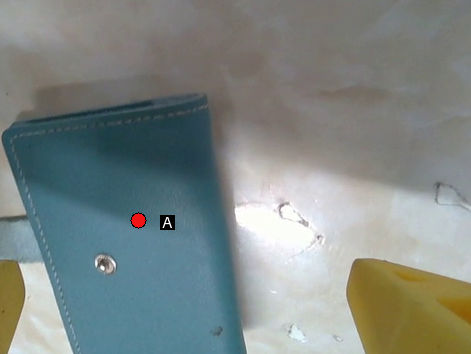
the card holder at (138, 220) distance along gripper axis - 3 centimetres
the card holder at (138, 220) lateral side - Left
